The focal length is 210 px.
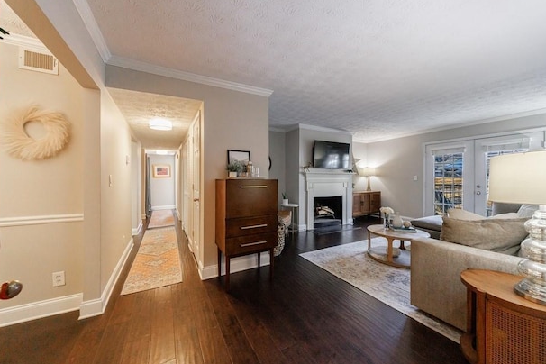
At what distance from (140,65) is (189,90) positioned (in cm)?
52

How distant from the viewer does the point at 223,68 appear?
2309mm

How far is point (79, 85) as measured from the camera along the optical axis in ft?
6.21

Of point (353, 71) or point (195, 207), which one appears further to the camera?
point (195, 207)

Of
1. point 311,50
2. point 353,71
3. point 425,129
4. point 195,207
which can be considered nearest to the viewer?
point 311,50

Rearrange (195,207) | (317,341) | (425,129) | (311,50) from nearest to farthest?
(317,341) → (311,50) → (195,207) → (425,129)

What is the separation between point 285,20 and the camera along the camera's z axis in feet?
5.26

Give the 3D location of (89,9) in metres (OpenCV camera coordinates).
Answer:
(-1.31, -1.24, 1.49)

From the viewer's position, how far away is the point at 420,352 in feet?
4.79

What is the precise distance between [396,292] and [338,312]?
0.76 meters

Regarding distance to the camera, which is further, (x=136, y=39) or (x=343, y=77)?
(x=343, y=77)

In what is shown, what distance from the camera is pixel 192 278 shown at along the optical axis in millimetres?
2537

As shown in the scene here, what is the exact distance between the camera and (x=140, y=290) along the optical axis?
89.1 inches

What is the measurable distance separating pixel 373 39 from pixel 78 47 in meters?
2.29

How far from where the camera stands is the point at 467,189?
184 inches

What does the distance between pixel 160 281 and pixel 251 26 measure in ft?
9.13

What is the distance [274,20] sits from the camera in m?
1.60

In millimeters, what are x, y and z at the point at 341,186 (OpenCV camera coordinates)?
(1791, 129, 5485)

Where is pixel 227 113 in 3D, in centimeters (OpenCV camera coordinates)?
(-58, -88, 265)

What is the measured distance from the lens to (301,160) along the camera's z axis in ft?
16.0

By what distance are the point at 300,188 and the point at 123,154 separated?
3417 mm

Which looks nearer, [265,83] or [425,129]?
[265,83]

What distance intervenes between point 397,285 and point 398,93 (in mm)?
2567
